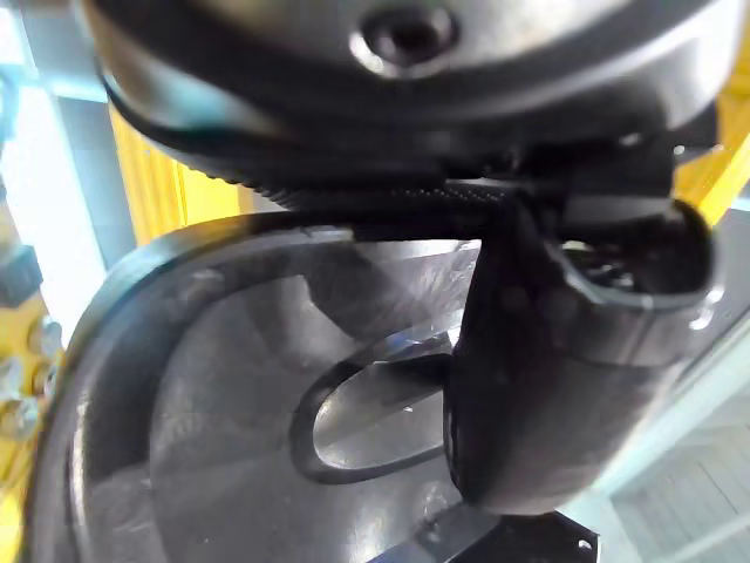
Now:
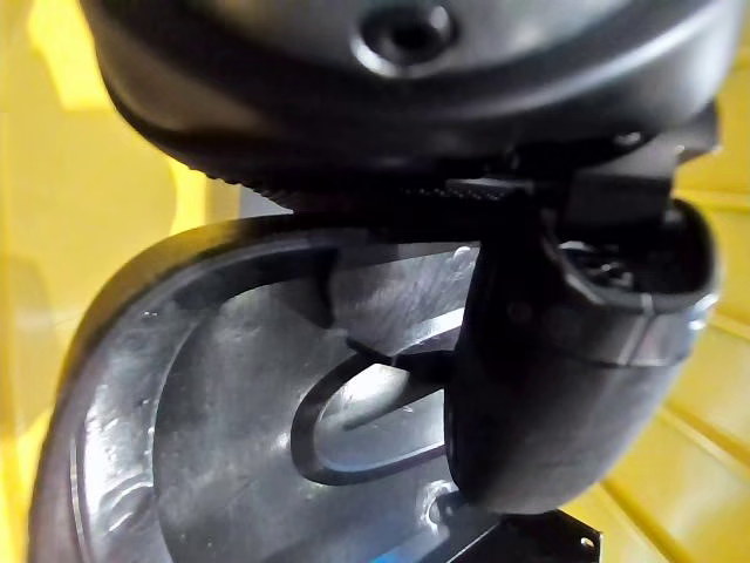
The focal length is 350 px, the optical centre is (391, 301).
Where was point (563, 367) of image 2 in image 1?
on the gripper
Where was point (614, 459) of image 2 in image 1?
on the gripper
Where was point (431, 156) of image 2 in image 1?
on the gripper
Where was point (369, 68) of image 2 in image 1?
moved
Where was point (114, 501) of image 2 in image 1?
moved
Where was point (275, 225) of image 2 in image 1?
on the gripper
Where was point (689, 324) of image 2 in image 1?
on the gripper
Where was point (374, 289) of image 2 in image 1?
moved
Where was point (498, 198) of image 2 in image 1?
on the gripper
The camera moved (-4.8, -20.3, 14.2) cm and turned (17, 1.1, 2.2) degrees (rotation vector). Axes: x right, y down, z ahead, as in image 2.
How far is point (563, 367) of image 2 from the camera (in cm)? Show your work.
Same point in image 1: it moves with the camera, so can't triangulate
Depth by eye ≈ 5.6 cm
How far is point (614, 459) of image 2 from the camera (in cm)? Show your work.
Same point in image 1: it moves with the camera, so can't triangulate
Depth by eye ≈ 6.7 cm
